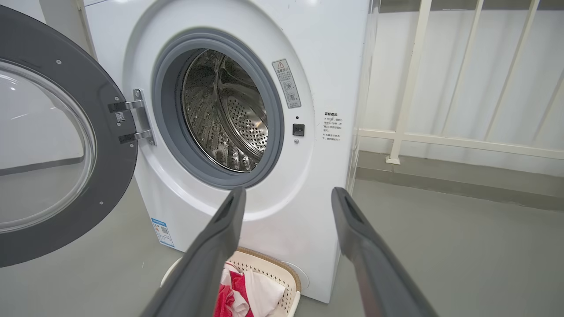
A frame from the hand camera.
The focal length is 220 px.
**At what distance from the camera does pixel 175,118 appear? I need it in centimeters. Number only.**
56.2

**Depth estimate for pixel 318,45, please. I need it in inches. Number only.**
12.4

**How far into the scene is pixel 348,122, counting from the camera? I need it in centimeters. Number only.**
34.7

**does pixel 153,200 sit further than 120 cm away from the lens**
Nope

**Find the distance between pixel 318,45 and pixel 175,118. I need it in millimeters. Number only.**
413

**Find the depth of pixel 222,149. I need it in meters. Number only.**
0.823

